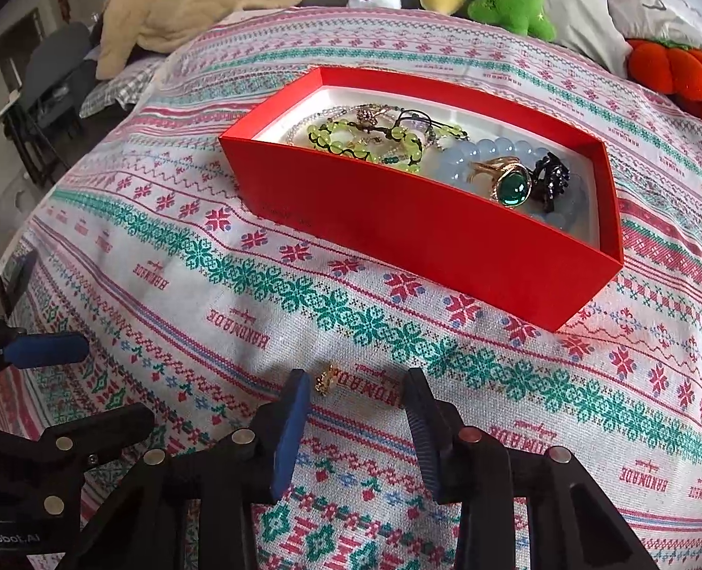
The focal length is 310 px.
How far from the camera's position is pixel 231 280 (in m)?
0.151

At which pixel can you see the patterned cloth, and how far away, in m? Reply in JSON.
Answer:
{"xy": [517, 377], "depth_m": 0.106}

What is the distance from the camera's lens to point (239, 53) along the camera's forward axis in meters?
0.357

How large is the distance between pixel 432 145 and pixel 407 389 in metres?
0.111

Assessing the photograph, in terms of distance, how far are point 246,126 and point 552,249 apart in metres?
0.150

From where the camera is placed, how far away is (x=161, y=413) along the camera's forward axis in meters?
0.113

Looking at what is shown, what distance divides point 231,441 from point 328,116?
0.167 metres

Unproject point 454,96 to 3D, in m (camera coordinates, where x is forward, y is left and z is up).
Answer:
(0.142, -0.057, 0.107)

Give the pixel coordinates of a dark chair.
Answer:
[48,87]

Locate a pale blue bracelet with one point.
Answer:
(473, 155)

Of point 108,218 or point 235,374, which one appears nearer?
point 235,374

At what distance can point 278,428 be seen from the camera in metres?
0.078

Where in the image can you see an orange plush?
[677, 75]

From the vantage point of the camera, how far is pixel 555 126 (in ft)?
0.395

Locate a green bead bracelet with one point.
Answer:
[362,137]

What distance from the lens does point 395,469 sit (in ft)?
0.321

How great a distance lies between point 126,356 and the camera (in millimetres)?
126

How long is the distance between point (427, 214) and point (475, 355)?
0.060m

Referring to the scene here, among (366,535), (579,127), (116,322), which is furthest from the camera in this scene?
(579,127)

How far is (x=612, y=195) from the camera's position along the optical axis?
0.295ft

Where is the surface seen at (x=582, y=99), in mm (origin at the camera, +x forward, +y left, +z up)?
(211, -243, 203)

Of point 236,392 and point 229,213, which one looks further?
point 229,213

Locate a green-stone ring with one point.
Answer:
(509, 187)
